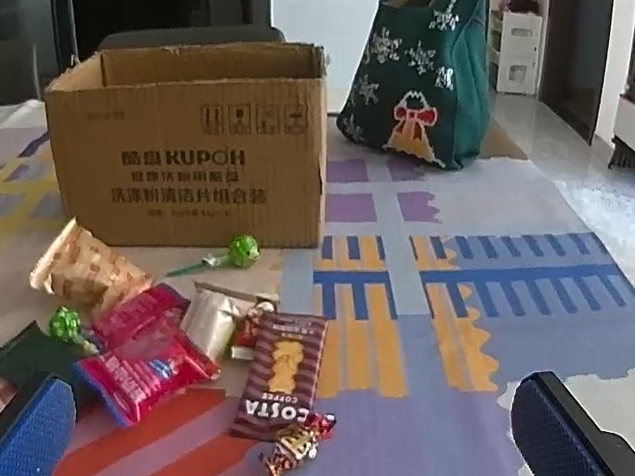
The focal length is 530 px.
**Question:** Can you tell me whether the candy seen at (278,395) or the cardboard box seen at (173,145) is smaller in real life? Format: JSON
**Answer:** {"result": "candy"}

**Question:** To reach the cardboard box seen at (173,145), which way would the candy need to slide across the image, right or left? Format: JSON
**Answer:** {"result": "left"}

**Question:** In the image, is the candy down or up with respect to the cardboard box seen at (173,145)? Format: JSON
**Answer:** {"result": "down"}

